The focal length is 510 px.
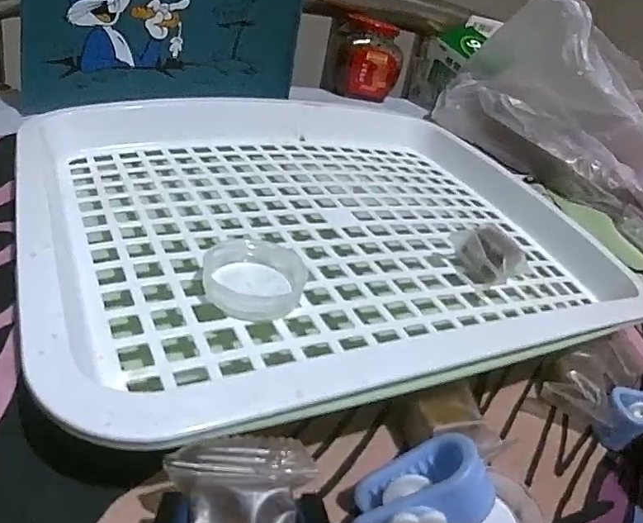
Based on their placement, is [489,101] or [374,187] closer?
[374,187]

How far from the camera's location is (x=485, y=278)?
0.25 m

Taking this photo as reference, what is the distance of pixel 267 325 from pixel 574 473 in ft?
0.46

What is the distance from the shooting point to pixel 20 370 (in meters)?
0.15

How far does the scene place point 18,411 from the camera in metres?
0.14

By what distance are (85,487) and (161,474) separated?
0.02 metres

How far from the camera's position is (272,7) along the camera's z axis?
1.477 feet

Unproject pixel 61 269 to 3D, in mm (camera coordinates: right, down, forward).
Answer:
(-95, 0, 171)

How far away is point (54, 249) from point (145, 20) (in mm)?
335

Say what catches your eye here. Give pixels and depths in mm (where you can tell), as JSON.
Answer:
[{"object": "blue flower clip", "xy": [423, 503], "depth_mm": 119}, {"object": "white slotted tray", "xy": [51, 346], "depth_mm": 124}, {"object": "clear round dish", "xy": [252, 279]}]

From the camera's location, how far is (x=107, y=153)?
0.29 metres

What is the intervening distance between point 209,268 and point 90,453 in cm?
9.0

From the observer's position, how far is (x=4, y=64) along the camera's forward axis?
0.45m

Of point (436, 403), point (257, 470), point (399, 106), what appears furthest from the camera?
point (399, 106)

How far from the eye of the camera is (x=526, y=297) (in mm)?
256

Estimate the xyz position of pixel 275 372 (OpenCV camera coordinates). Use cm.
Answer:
(-1.2, 3.0, 13.3)

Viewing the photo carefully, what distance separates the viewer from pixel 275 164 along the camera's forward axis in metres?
0.32

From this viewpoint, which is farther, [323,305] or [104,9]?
[104,9]
